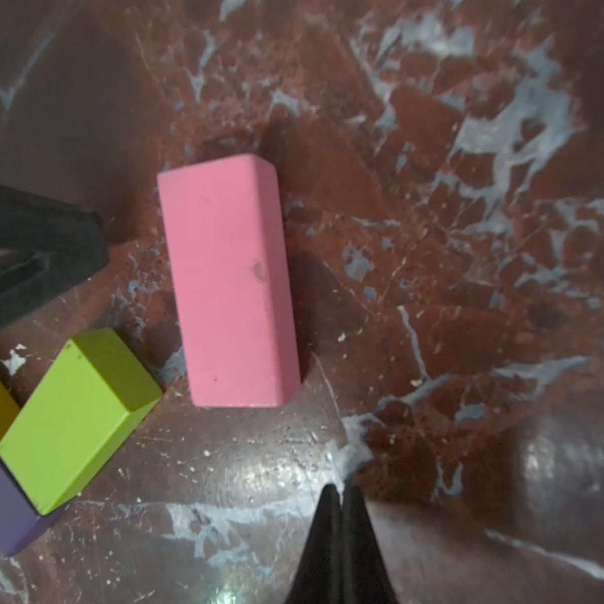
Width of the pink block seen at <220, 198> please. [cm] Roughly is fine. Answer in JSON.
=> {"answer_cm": 3}
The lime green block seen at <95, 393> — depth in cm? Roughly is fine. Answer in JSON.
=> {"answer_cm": 11}
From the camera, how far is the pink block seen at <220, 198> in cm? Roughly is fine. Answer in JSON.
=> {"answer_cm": 9}
